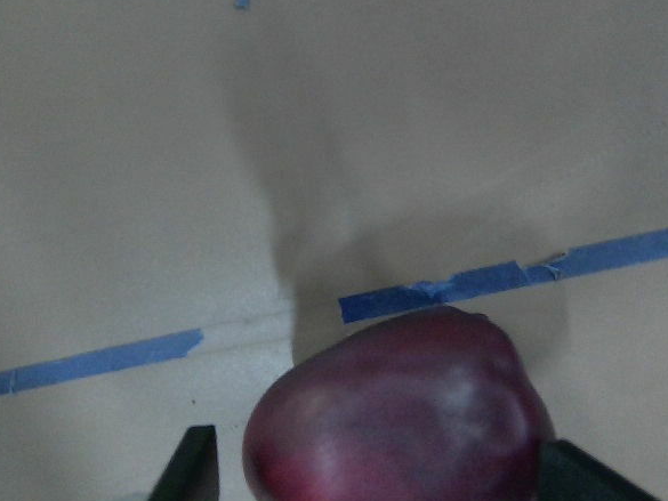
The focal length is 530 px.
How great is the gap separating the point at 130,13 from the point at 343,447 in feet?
0.441

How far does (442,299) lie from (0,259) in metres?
0.153

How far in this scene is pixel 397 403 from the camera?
14.1cm

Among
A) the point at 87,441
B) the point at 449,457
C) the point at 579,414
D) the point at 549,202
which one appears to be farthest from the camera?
the point at 87,441

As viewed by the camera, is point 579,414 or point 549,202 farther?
point 579,414

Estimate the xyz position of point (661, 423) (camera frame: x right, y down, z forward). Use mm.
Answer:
(114, 60, 184)

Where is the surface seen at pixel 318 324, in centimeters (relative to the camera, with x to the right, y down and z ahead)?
(-0.5, 2.5, 18.2)

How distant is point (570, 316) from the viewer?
17.2cm

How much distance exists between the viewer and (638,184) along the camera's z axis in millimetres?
155

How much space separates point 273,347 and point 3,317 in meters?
0.100

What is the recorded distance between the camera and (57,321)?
0.192 m

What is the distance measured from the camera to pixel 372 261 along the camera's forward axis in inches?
6.77

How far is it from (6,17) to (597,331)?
0.207 meters

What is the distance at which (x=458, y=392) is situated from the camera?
141 mm

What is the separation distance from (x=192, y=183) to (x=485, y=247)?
0.095 m

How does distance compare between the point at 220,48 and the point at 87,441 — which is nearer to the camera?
the point at 220,48

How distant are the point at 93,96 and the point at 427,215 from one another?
10.8cm

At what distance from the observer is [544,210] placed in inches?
6.31

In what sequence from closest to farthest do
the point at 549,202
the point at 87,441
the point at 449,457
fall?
the point at 449,457 < the point at 549,202 < the point at 87,441

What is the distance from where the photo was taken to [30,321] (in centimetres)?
19.3

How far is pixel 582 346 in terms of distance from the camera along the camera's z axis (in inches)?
6.92

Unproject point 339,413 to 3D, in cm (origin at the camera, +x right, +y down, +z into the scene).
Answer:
(0.2, 4.3, 14.1)

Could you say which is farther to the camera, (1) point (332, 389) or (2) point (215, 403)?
(2) point (215, 403)
